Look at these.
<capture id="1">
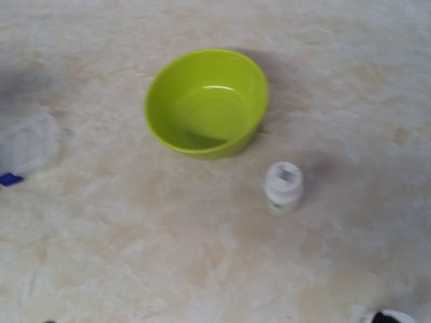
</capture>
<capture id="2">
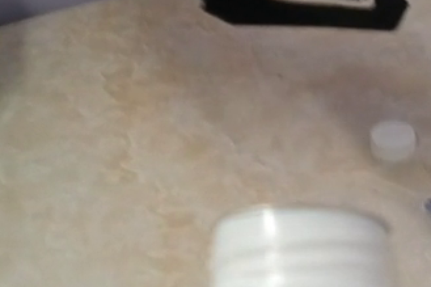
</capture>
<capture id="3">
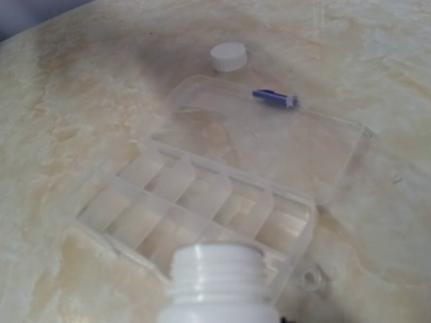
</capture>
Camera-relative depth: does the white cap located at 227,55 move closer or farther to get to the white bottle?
closer
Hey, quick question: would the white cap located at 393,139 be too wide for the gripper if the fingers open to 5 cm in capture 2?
no
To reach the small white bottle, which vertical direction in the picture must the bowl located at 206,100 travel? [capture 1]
down
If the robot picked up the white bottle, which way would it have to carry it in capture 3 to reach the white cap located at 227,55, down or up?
up
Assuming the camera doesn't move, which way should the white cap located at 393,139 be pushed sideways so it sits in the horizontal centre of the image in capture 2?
left
